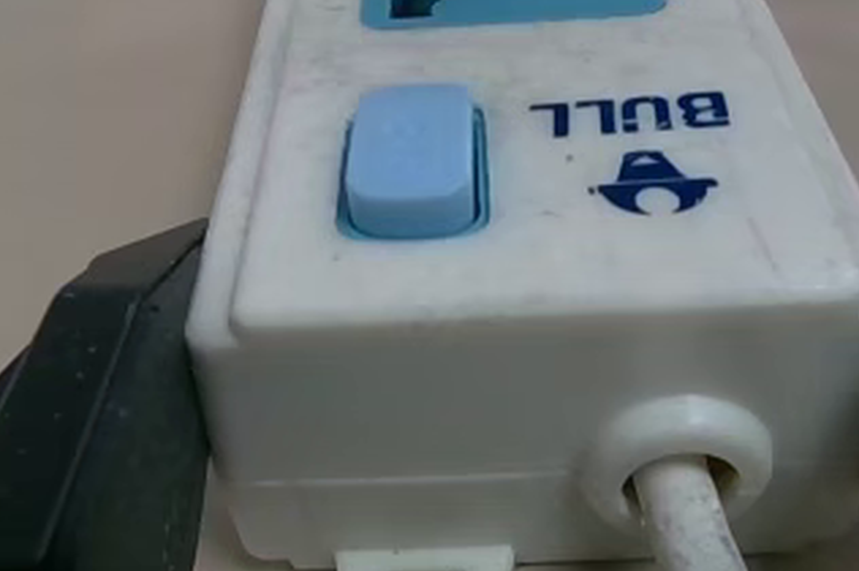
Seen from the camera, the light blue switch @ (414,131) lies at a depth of 9.1cm.
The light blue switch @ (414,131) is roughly 1.1cm across.
